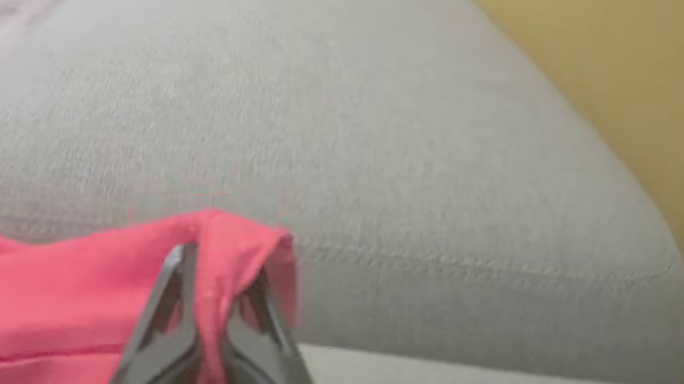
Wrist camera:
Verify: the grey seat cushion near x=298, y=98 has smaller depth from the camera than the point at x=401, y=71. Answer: yes
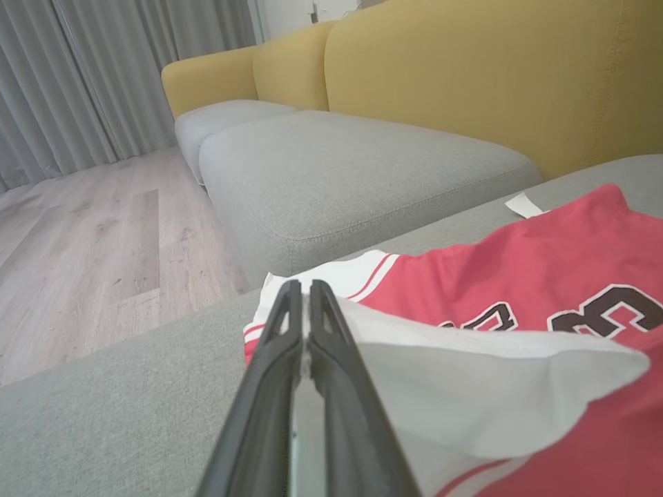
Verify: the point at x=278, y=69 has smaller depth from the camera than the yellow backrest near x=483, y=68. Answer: no
